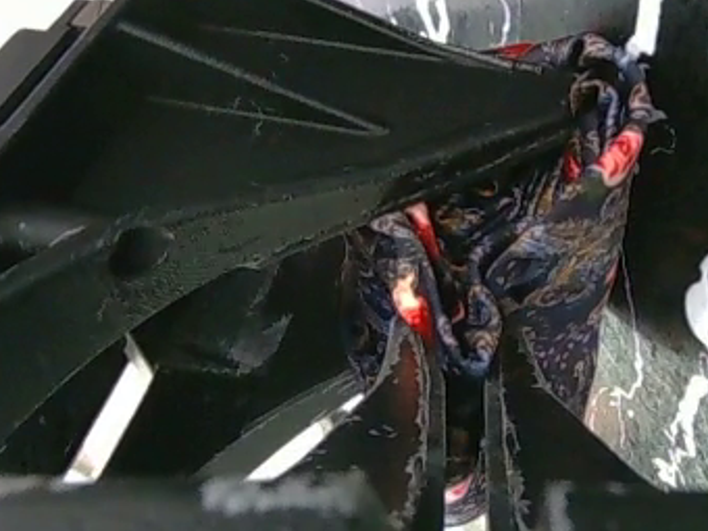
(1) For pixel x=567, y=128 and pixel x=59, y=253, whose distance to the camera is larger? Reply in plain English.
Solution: Of pixel x=567, y=128 and pixel x=59, y=253, the camera is farther from pixel x=567, y=128.
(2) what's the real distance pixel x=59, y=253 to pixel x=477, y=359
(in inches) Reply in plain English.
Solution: The Euclidean distance from pixel x=59, y=253 to pixel x=477, y=359 measures 2.4 inches.
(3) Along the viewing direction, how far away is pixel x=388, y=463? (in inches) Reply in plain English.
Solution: Looking through the camera, pixel x=388, y=463 is about 3.3 inches away.
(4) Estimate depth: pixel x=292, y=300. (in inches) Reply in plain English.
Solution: From where the picture was taken, pixel x=292, y=300 is about 7.5 inches away.
